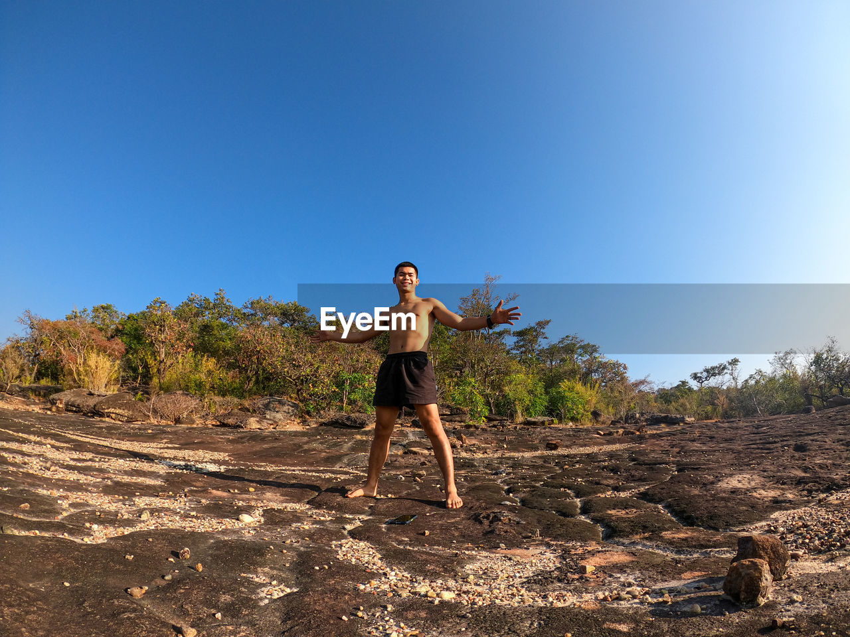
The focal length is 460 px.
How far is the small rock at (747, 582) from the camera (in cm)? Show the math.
Opposite edges: (724, 581), (772, 581)
Actual span ≈ 18.4 cm
Span in pixels = 772 - 724 = 48 px
Distance from the camera = focal length * actual span / span in pixels = 460 * 18.4 / 48 = 176.3 cm
